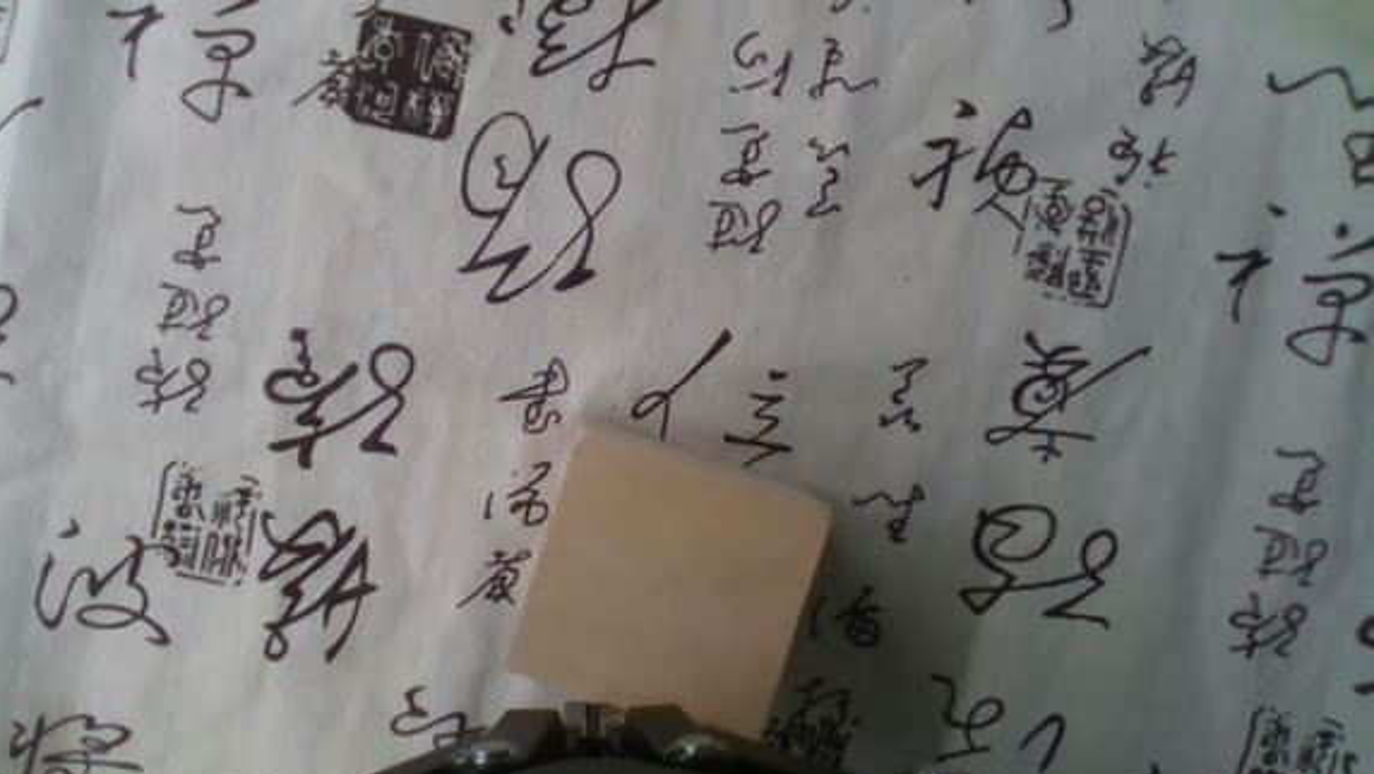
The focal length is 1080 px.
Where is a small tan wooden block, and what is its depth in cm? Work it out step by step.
Position in the image: (678, 563)
Opposite edges: (547, 546), (794, 625)
Apparent span = √((794 - 547)² + (625 - 546)²) = 259 px
Real span ≈ 5.9 cm
Distance = focal length × real span / apparent span = 1080 × 5.9 / 259 = 24.6 cm
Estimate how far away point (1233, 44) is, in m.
0.30
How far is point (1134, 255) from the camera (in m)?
0.30
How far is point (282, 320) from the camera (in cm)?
30.6
